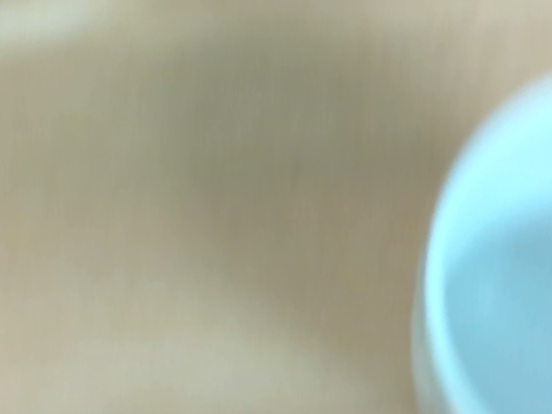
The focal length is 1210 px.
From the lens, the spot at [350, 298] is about 12.0 in away.
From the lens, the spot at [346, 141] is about 12.3 in away.
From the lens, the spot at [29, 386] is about 11.6 in away.
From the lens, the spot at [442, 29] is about 12.7 in away.
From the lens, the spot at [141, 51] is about 12.4 in away.
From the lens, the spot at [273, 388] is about 11.8 in away.
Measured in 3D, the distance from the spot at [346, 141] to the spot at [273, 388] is 2.6 in.
